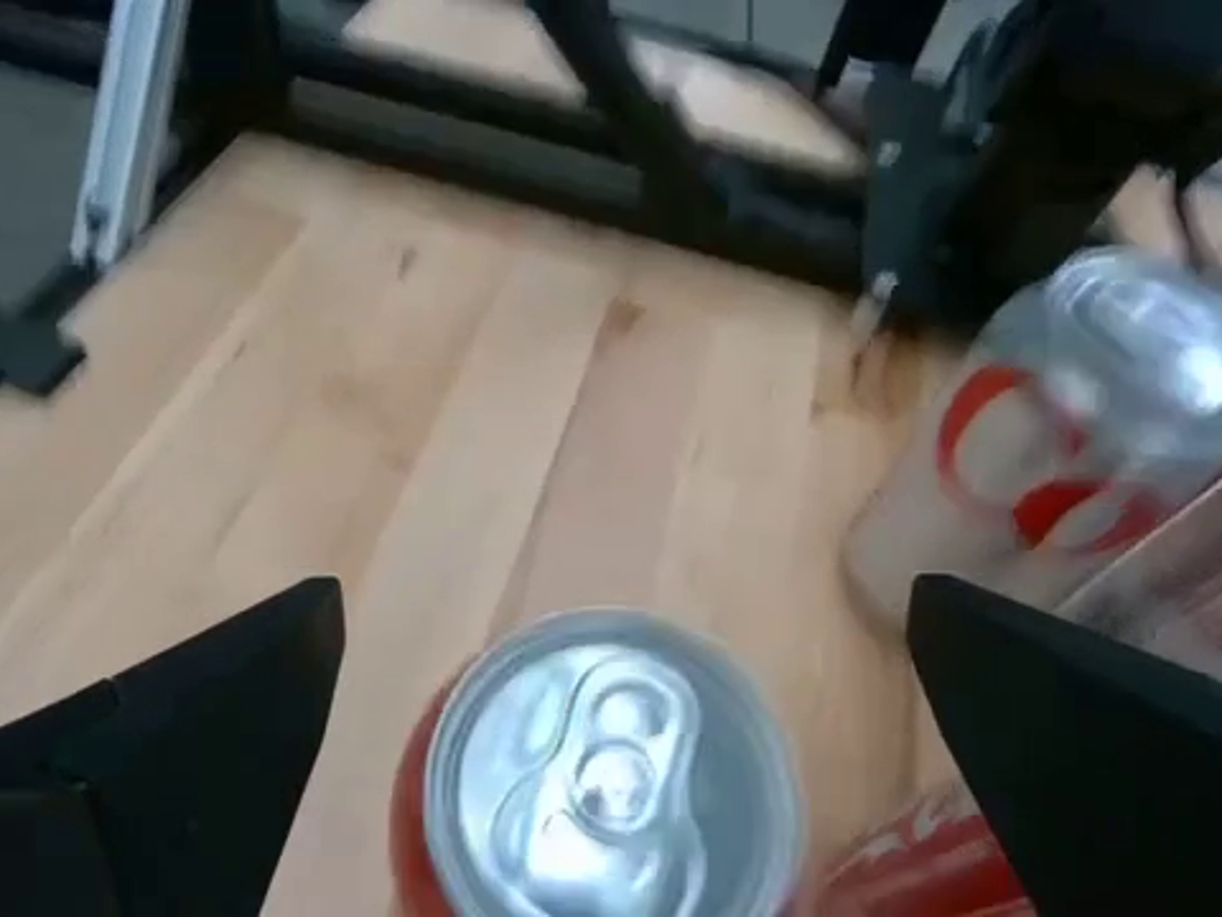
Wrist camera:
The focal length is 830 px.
Query: if the fingers only open to 3 cm, is the silver cola can at x=1093, y=416 too wide for them?
a: No b: Yes
Result: b: Yes
Query: Considering only horizontal position, should the silver cola can at x=1093, y=416 be moved right or left to be centred in the frame?
a: right b: left
Result: b: left
Query: Which way, up or down in the image, would the red can at x=925, y=867 have to slide to end up at the silver cola can at x=1093, y=416?
a: up b: down
Result: a: up
Query: Right or left: which way would the red can at x=925, y=867 need to move to be horizontally centred in the frame?
a: left b: right
Result: a: left
